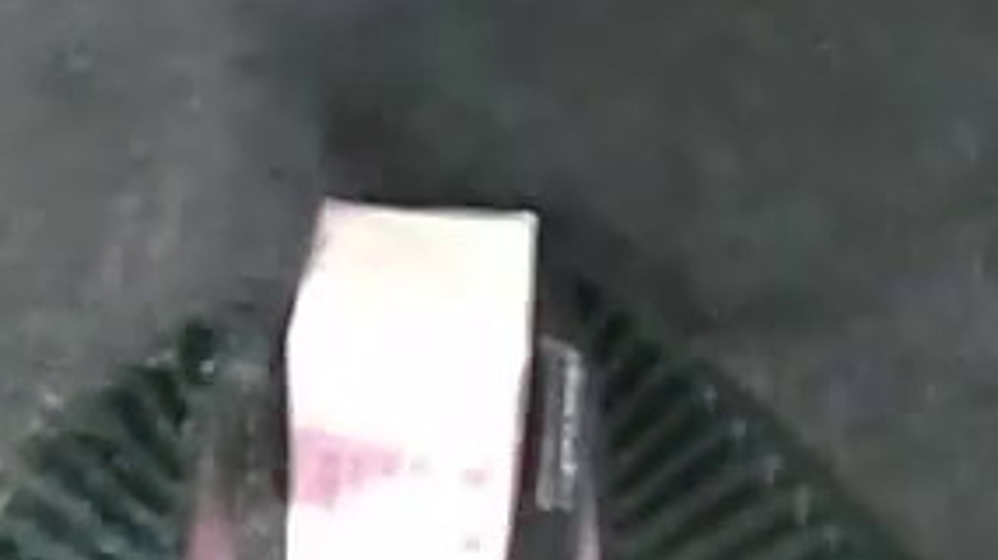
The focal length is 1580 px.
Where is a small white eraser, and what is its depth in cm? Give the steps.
Pixel: (397, 519)
Edges: (285, 533), (509, 545)
Size in the image = √((509 − 285)² + (545 − 533)²) = 224 px
Real size ≈ 1.7 cm
Distance = focal length × real size / size in the image = 1580 × 1.7 / 224 = 12.0 cm
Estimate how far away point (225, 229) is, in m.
0.126
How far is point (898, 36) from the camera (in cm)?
11.4
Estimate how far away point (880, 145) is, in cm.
11.9
